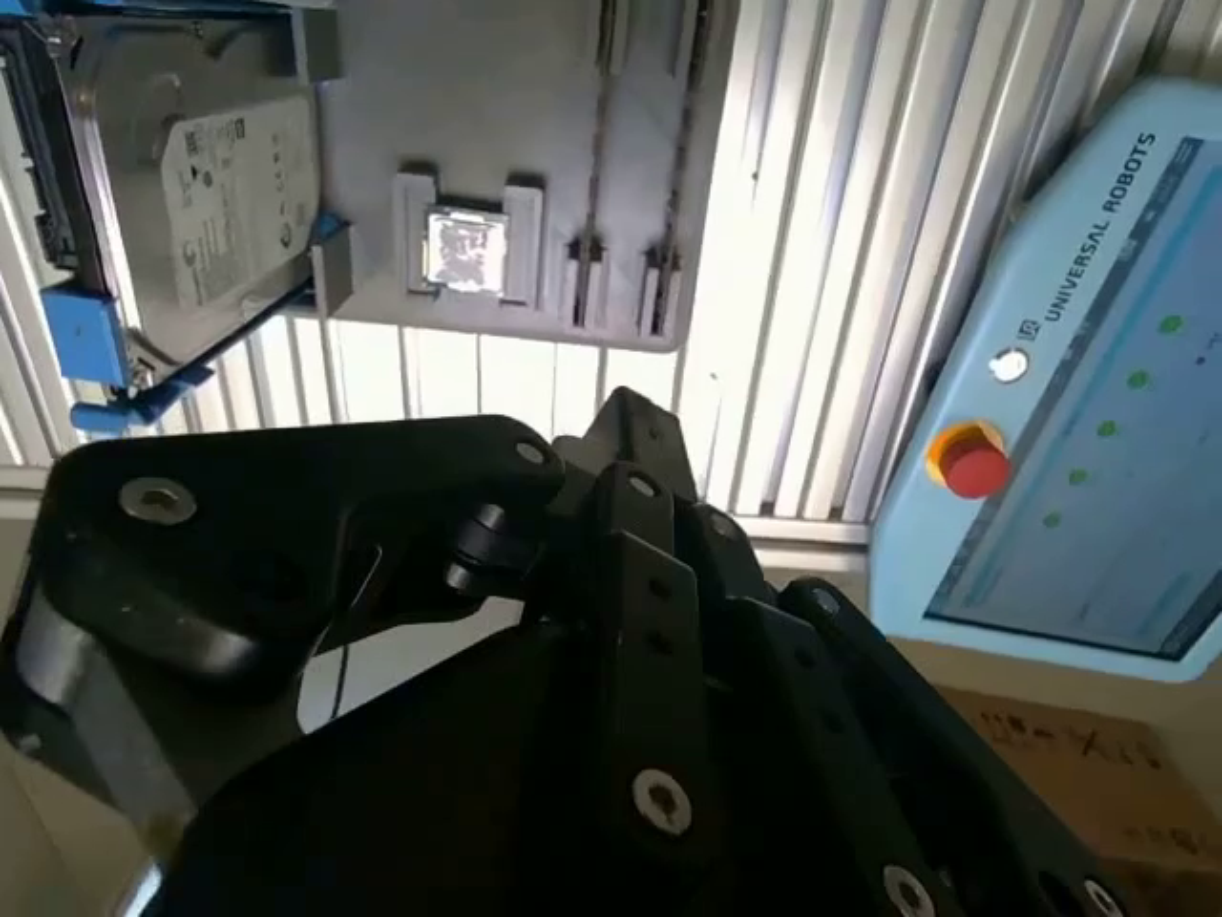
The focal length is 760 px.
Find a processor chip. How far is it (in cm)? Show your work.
Pixel: (468, 239)
Opposite edges: (462, 290), (469, 210)
Apparent span = sqrt((469 - 462)^2 + (290 - 210)^2) = 80 px
Physical span ≈ 3.5 cm
Depth = focal length * physical span / apparent span = 760 * 3.5 / 80 = 33.2 cm
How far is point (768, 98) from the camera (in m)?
0.322
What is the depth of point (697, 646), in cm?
8.5
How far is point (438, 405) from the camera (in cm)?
39.9
